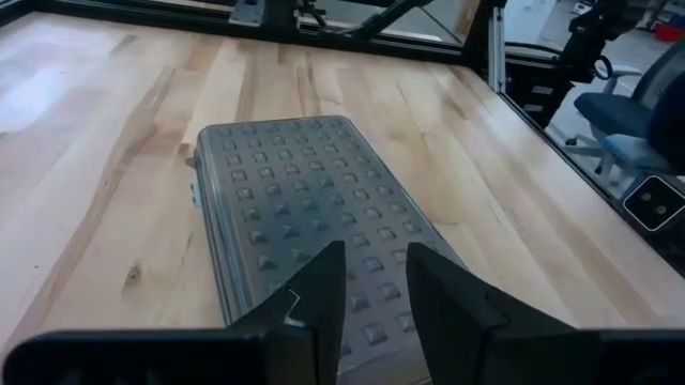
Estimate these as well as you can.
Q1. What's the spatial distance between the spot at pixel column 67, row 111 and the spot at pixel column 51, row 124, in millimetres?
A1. I'd say 26 millimetres.

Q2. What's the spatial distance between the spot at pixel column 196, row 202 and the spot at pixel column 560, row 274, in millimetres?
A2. I'd say 317 millimetres.

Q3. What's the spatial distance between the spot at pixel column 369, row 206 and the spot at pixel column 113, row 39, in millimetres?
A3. I'd say 511 millimetres.

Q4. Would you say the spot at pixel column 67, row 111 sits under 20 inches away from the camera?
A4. Yes

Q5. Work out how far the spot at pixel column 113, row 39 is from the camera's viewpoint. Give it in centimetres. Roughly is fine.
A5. 50 centimetres.

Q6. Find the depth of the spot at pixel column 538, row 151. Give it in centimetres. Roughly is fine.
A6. Around 47 centimetres.

